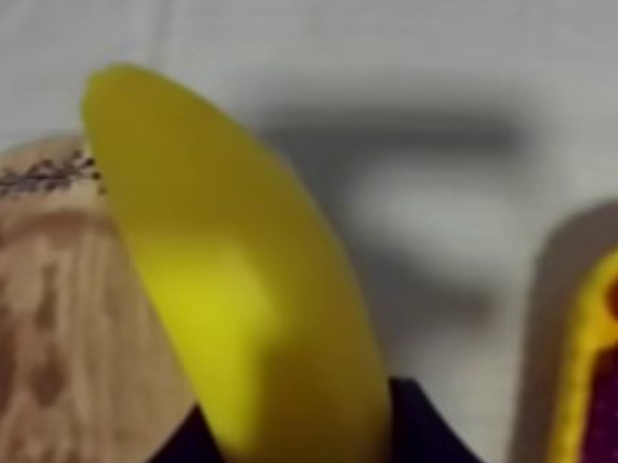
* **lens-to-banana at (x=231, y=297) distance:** 3.4 inches.
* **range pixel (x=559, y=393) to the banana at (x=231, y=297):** 11.9 inches.
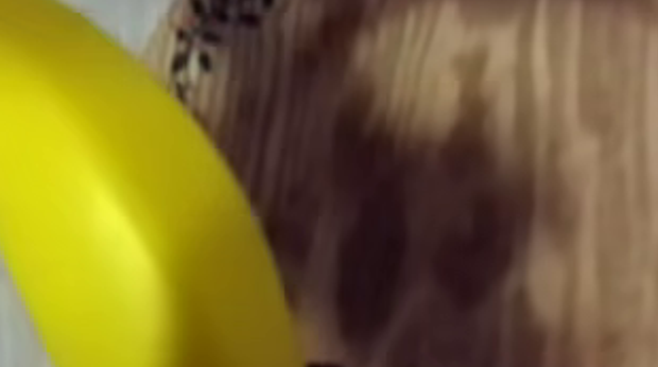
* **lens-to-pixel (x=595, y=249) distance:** 11.2 inches.
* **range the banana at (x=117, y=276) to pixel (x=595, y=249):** 9.1 inches.
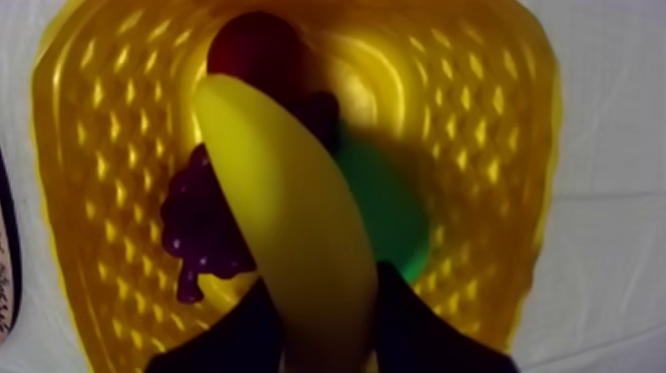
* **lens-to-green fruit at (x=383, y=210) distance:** 7.2 inches.
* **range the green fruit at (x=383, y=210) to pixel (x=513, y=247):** 2.5 inches.
